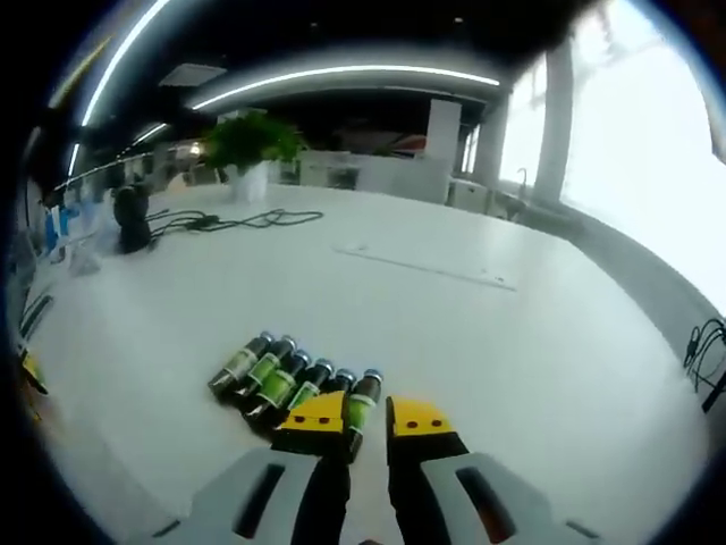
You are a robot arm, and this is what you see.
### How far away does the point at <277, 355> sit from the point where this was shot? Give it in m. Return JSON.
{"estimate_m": 0.158}

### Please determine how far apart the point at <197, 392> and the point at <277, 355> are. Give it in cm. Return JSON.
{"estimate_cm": 7.5}

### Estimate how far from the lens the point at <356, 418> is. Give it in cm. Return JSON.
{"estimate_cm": 12.4}

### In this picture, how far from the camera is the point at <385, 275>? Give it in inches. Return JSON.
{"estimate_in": 12.5}

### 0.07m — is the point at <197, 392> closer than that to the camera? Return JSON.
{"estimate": false}

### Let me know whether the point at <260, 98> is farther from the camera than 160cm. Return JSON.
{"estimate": true}

